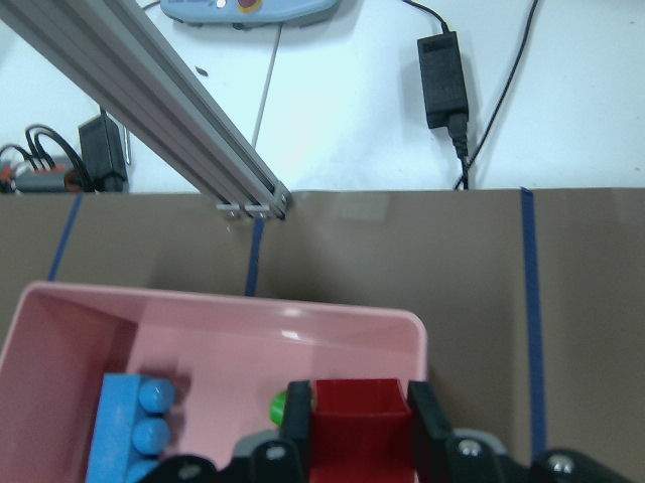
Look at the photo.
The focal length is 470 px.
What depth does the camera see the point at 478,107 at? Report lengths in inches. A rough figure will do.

About 20 in from the camera.

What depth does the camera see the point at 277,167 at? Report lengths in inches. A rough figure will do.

About 22 in from the camera.

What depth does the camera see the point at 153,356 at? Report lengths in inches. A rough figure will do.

About 17 in from the camera.

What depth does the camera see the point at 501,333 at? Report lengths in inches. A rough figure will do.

About 14 in from the camera.

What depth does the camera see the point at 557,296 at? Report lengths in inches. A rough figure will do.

About 14 in from the camera.

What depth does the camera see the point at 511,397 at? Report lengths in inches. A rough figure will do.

About 13 in from the camera.

